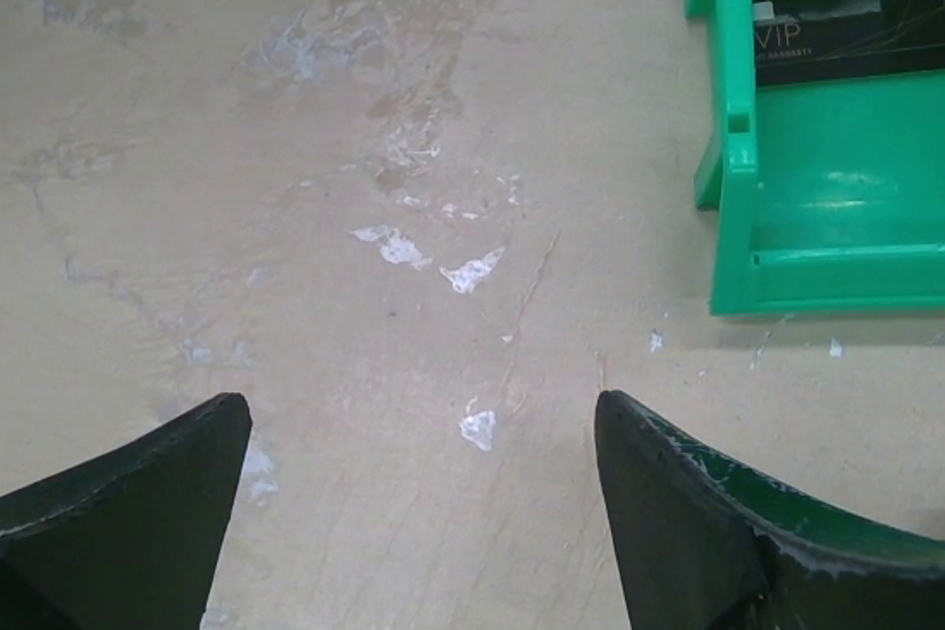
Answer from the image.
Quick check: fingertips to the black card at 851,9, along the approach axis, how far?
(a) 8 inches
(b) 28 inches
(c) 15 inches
(a)
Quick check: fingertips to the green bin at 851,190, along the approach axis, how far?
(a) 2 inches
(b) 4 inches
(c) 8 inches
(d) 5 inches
(d)
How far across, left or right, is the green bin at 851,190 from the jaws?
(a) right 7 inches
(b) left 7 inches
(a)
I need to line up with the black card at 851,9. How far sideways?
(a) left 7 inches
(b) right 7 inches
(b)
